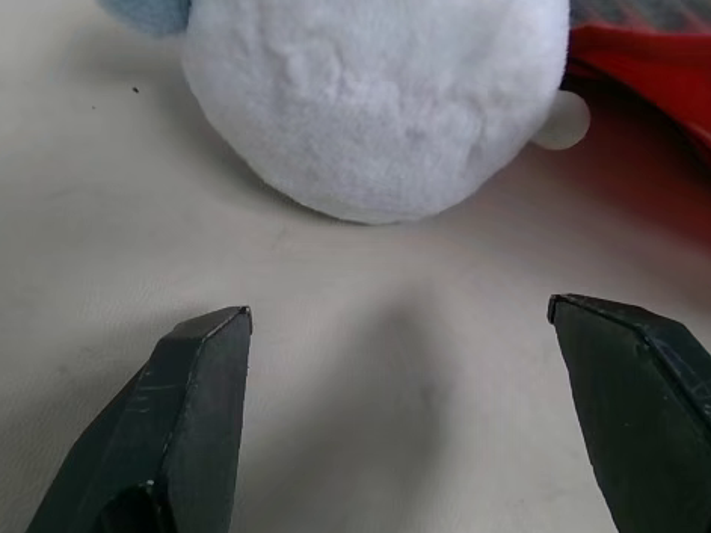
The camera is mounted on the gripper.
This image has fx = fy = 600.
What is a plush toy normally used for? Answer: It is normally used for cuddling, play or decoration.
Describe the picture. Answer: Two dark gripper fingers point across a pale surface towards a fuzzy white rounded plush object, with some red material at the upper right.
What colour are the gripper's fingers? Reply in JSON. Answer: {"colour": "black"}
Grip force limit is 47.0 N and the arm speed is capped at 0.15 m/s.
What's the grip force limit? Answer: 47.0 N
Pick the farther one: the surface at (343, 130) or the surface at (40, 82). Reply in plain English. Answer: Of the two, the surface at (343, 130) and the surface at (40, 82), the farther is the surface at (40, 82).
